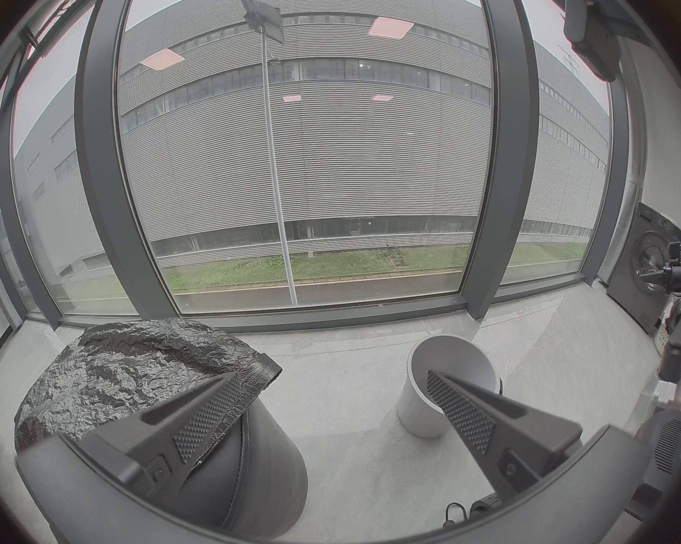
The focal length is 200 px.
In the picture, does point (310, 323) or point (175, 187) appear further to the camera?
point (310, 323)

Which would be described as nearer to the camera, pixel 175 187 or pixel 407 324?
pixel 175 187

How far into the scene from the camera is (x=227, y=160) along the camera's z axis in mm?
503

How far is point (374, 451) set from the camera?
1.372 feet

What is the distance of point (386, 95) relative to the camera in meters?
0.48

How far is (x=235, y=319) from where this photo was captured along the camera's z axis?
754mm

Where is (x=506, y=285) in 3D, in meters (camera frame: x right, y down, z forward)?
(0.971, 0.072, 0.965)

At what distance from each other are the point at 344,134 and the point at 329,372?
764mm

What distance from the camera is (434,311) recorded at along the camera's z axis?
84.4 cm

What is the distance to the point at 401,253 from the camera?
0.77m

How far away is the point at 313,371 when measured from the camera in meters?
0.63

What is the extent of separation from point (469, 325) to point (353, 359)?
1.788 feet

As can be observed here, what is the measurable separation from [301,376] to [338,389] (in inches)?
5.22

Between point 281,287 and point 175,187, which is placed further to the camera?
point 281,287

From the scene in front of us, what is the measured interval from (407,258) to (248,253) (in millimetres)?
613

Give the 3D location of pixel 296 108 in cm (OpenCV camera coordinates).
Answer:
(-12.2, -47.1, 46.2)

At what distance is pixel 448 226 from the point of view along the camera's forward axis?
2.427 ft

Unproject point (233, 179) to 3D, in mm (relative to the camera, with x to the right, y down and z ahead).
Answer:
(-330, -290, 533)

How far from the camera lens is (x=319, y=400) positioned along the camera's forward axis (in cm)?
54.6

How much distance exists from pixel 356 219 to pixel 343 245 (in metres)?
0.10

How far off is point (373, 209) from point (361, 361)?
53.2 centimetres
